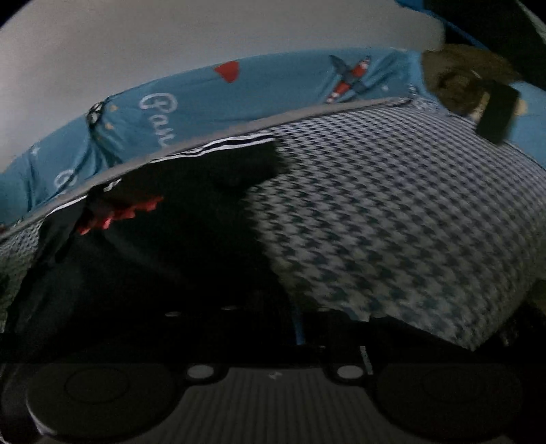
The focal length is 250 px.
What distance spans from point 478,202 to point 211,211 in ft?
1.110

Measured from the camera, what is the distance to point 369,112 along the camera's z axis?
0.510 metres

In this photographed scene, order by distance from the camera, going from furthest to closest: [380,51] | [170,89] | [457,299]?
[380,51] → [170,89] → [457,299]

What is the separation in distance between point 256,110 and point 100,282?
456 millimetres

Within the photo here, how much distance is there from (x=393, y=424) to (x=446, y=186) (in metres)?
0.331

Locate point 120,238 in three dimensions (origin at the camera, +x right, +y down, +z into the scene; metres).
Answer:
(-0.207, 0.003, 0.301)

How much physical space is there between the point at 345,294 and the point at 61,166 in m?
0.643

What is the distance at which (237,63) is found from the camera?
1.549 feet

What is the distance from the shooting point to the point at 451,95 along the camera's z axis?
1.331 feet

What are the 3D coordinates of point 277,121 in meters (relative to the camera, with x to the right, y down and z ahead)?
(0.005, -0.250, 0.518)

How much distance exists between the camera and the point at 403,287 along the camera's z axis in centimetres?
19.6

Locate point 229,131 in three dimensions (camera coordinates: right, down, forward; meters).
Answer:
(-0.096, -0.219, 0.500)

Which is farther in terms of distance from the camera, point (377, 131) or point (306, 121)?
point (306, 121)

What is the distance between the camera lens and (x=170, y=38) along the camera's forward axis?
17.57 inches

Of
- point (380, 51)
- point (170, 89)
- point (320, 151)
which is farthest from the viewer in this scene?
point (380, 51)

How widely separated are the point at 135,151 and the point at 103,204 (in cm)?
16.9

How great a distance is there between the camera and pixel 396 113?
19.45 inches

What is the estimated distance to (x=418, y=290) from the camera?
0.630ft

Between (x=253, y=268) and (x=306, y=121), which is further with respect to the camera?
(x=306, y=121)

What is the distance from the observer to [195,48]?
484 millimetres

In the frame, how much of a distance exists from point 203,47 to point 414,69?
1.853 feet

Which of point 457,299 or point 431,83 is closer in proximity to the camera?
point 457,299

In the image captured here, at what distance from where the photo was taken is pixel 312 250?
0.792 feet
